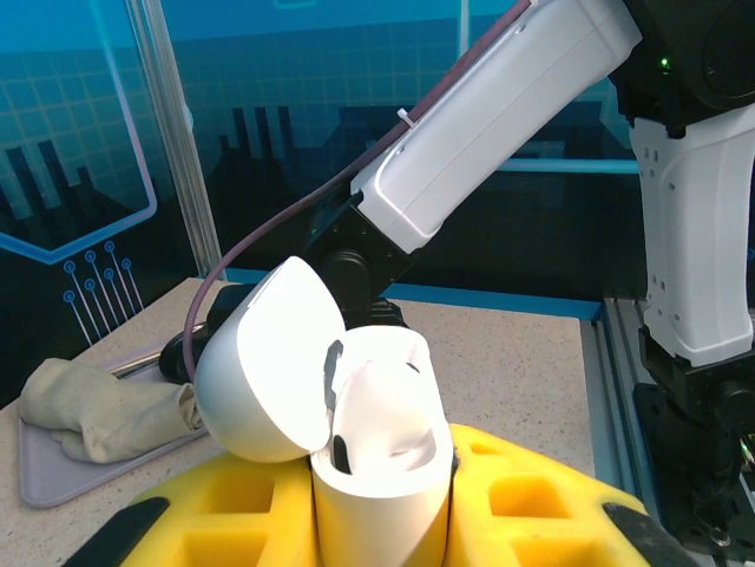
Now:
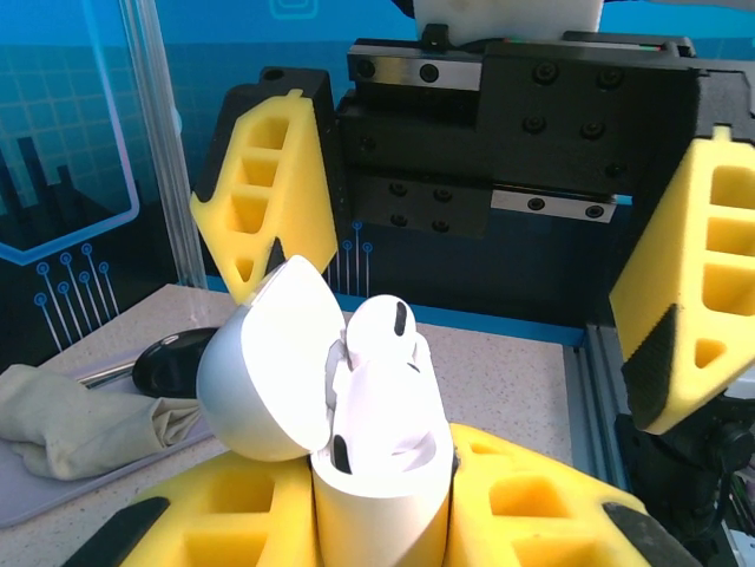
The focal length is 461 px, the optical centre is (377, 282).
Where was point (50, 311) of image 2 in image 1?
[78, 307]
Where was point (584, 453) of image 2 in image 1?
[603, 422]
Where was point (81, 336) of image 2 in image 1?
[109, 330]
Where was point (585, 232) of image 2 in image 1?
[600, 201]
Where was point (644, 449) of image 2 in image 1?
[662, 416]
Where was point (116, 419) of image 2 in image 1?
[145, 406]
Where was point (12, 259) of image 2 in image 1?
[40, 258]
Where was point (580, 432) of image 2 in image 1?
[599, 403]
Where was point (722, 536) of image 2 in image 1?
[742, 495]
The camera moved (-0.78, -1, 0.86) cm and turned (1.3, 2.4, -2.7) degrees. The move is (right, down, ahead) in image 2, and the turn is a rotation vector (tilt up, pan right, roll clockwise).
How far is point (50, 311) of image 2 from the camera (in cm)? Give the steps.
Same point in image 1: (78, 307)
Lens distortion: small
With the camera's turn undone = (78, 307) rotated by (-1.3, -2.4, 2.7) degrees = (48, 303)
Disparity in y = 303 - 311 = -8 px, too small to triangulate
Depth: about 65.1 cm
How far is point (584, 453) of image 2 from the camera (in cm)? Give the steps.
Same point in image 1: (603, 422)
Lens distortion: small
With the camera's turn undone = (603, 422) rotated by (-1.3, -2.4, 2.7) degrees = (574, 441)
Disparity in y = 441 - 453 = -12 px
Pixels from centre = 441 - 282 = 159 px
Depth = (focal length * move down - pixels from centre * move ahead) / disparity = (461 * (-1) - 159 * 0.86) / (-12) = (-461 - 136.74) / (-12) = -597.74 / (-12) = 49.8 cm
